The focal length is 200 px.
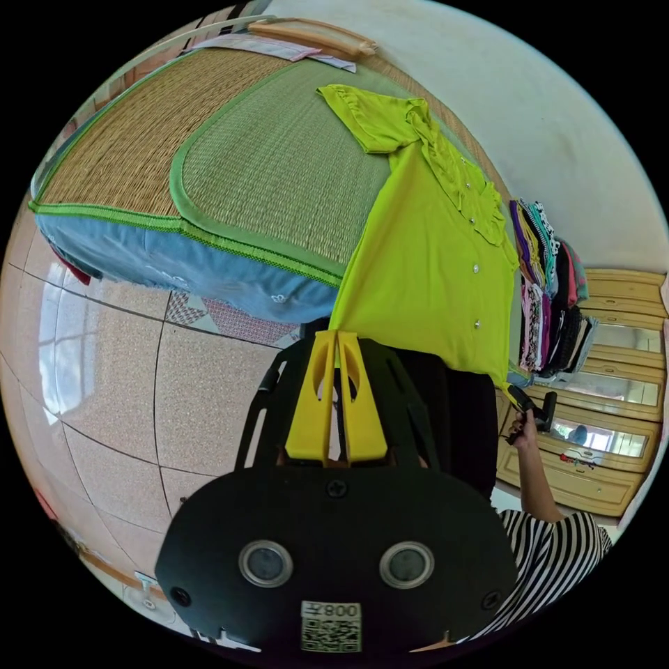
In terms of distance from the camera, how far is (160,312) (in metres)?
0.512

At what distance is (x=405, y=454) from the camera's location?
59mm

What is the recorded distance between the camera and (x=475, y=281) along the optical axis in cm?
36.1

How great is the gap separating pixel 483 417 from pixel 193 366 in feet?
2.952

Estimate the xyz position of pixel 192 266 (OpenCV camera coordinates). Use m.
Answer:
(-0.158, -0.081, 0.173)

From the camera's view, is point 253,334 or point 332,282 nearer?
point 332,282

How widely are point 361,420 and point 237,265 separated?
183 mm

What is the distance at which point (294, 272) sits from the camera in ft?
0.604

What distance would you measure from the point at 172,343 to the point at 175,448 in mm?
434

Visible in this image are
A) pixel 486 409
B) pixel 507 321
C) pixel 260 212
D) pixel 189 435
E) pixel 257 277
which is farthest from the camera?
pixel 189 435

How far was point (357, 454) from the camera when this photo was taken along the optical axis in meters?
0.061

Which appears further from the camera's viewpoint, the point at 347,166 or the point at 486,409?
the point at 486,409

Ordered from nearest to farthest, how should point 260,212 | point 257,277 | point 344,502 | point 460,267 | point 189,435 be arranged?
point 344,502, point 260,212, point 257,277, point 460,267, point 189,435

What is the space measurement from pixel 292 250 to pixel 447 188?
402 millimetres

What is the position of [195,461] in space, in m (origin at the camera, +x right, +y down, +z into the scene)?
(-0.587, 0.506, 0.595)

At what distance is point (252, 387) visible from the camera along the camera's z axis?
2.271ft

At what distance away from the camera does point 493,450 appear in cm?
34.9

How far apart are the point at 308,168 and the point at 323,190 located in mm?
34

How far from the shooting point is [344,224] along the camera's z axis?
204 mm

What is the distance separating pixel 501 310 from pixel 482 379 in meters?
0.217

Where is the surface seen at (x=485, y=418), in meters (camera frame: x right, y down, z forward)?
(0.371, 0.194, 0.381)

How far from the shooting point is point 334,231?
0.199 m

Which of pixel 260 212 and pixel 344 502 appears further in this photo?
pixel 260 212
